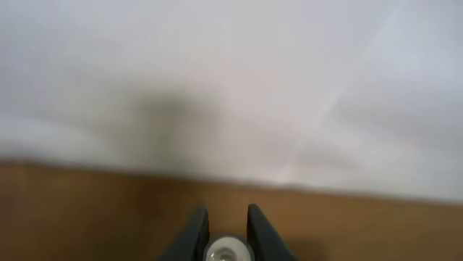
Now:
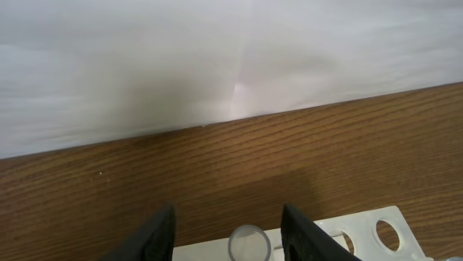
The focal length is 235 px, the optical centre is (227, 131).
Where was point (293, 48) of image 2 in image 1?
[331, 155]
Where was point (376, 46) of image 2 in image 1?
[390, 166]
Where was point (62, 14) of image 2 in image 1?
[209, 115]
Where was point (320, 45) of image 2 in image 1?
[350, 157]
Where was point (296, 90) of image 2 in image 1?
[326, 180]
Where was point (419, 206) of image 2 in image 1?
out of view
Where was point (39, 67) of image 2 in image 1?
[179, 133]
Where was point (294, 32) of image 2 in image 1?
[333, 148]
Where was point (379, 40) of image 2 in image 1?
[392, 163]
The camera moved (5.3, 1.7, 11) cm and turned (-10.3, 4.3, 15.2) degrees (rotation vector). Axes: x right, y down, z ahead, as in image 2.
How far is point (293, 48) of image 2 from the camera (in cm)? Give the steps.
In image 1: (331, 155)
Lens distortion: small
Corrected for the turn = (331, 155) rotated by (10.3, -4.3, -15.2) degrees = (308, 88)
Shift in y = 88 - 48 = 40 px
Pixels from centre = 88 - 131 = -43 px
Depth = (focal length * move down - pixels from centre * move ahead) / shift = (235 * 1.7 - (-43) * 11) / 40 = (399.5 - (-473)) / 40 = 872.5 / 40 = 21.8 cm
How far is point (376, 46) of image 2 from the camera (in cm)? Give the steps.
In image 1: (390, 166)
Lens distortion: small
Corrected for the turn = (390, 166) rotated by (10.3, -4.3, -15.2) degrees = (364, 84)
Shift in y = 84 - 46 = 38 px
Pixels from centre = 84 - 131 = -47 px
Depth = (focal length * move down - pixels from centre * move ahead) / shift = (235 * 1.7 - (-47) * 11) / 38 = (399.5 - (-517)) / 38 = 916.5 / 38 = 24.1 cm
